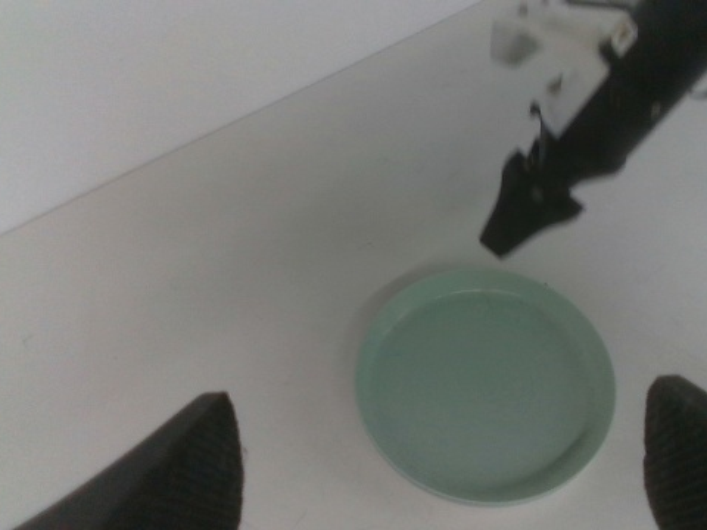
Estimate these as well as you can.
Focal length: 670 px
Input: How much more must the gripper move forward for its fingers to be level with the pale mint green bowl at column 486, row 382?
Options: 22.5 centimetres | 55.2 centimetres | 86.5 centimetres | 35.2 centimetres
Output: 35.2 centimetres
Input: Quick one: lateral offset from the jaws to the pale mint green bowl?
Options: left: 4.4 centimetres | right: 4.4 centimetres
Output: right: 4.4 centimetres
